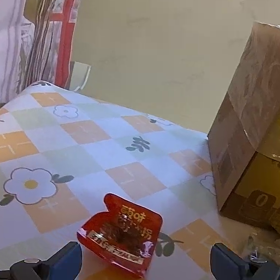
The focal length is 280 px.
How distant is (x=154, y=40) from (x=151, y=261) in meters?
1.266

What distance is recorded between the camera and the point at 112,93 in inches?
57.98

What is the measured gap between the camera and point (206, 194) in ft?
1.135

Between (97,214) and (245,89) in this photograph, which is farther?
(245,89)

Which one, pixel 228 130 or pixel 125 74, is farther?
pixel 125 74

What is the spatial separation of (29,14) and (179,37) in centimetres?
103.8

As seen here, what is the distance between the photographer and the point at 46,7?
0.472 m

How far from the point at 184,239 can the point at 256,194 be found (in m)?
0.099

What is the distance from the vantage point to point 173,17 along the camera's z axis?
1283 millimetres

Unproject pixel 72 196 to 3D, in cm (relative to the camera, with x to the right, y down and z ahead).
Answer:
(-7.0, 5.7, 27.5)

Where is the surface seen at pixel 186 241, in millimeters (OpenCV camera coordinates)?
(47, 103, 266)

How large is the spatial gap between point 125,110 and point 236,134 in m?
0.215

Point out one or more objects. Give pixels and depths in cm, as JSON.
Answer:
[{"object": "checked floral tablecloth", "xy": [9, 152], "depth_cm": 30.2}]

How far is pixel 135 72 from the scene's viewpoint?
1.422 metres

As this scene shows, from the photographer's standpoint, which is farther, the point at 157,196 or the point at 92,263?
the point at 157,196

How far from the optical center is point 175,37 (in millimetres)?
1335

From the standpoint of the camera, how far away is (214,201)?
0.338 m

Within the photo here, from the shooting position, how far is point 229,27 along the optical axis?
51.43 inches
